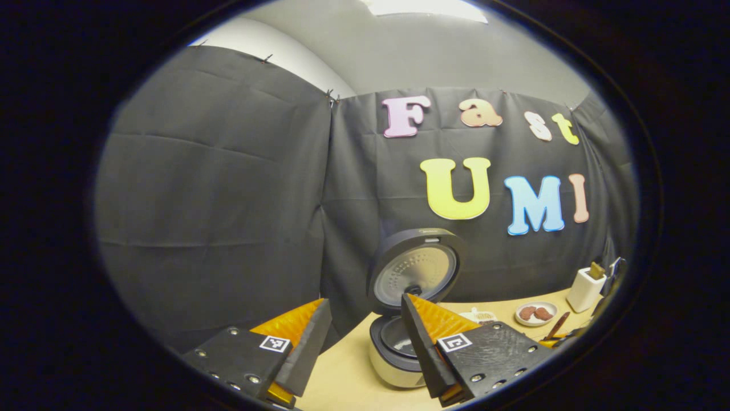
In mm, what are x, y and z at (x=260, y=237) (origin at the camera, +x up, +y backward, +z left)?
(-139, -642, 423)

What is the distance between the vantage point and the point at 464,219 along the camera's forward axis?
73.9 cm

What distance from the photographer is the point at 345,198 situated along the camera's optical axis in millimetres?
937

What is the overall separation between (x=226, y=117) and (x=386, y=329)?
0.973 metres

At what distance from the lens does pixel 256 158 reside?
0.651 metres

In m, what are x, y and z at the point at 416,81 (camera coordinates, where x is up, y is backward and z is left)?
(2.141, -2.059, -0.764)

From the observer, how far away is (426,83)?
202.4cm

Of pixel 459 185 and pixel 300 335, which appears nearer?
pixel 300 335

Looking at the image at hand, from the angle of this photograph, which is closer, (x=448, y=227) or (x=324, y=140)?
(x=448, y=227)

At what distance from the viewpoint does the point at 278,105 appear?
734mm

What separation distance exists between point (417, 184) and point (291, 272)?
75.6 centimetres

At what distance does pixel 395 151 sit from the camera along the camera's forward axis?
908mm

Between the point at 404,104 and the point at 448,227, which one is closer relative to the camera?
the point at 448,227

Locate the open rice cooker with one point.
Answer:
(393, 348)

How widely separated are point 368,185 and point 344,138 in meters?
0.389

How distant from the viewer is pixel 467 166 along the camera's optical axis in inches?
29.81

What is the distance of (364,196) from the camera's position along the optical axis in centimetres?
91.1

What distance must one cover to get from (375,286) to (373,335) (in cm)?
13.5
